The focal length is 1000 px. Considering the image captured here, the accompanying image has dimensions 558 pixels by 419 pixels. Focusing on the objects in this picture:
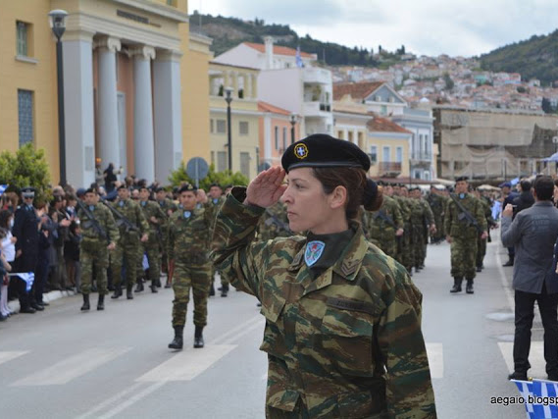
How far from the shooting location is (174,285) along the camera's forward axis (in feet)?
41.4

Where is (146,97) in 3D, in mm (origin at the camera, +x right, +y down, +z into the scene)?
(-6245, -5274, 47259)

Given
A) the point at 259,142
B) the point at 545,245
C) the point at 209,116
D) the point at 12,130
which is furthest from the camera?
the point at 259,142

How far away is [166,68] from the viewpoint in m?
49.4

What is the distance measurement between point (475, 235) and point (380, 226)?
2.84 m

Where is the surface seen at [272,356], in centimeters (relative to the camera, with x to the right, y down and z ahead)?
(-3, 60, 409)

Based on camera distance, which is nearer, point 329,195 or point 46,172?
point 329,195

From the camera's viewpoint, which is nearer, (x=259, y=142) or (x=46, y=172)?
(x=46, y=172)

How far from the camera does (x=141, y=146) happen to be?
47.6m

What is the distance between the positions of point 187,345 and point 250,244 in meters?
8.64

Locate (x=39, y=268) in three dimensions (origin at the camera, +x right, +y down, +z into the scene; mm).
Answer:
(-4321, 1063, 18106)

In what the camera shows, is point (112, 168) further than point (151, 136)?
No

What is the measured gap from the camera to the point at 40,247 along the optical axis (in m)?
18.1

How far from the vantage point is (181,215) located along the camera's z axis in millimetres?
13634

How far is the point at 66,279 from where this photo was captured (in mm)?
20387

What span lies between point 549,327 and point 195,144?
45029 mm

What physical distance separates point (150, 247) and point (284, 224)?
3459 mm

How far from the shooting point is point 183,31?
5231cm

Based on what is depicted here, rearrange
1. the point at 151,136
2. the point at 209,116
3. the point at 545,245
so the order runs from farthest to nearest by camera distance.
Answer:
the point at 209,116, the point at 151,136, the point at 545,245

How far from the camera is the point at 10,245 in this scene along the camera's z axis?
16.8 meters

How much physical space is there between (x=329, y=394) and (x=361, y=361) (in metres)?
0.18

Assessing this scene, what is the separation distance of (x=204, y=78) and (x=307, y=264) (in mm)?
52052

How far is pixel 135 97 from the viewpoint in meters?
47.3
